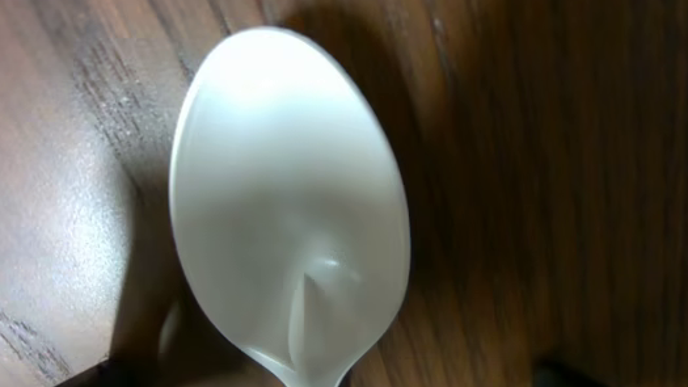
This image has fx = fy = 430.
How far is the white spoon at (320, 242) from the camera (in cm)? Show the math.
Real span ≈ 3.9 cm
Edges: (185, 270), (407, 225)
Span in the image = √((407 − 185)² + (270 − 225)²) = 227 px
Distance from the camera = focal length × real span ÷ span in the image = 430 × 3.9 ÷ 227 = 7.4 cm
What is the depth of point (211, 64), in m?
0.06
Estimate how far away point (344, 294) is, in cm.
8.0
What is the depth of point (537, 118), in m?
0.07
